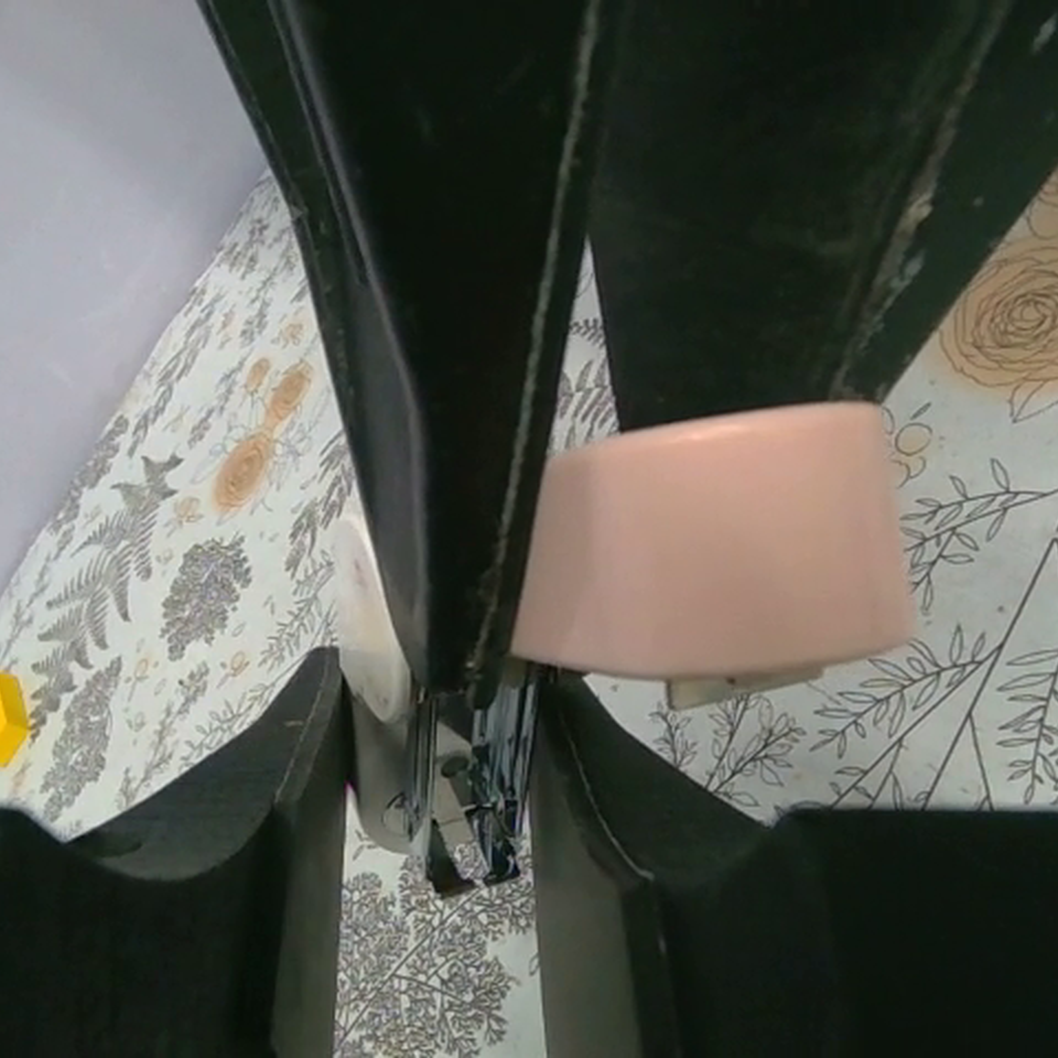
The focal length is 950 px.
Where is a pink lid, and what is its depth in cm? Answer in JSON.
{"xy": [717, 543], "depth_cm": 5.7}
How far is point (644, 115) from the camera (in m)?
0.082
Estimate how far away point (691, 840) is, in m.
0.072
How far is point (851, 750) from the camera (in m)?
0.199
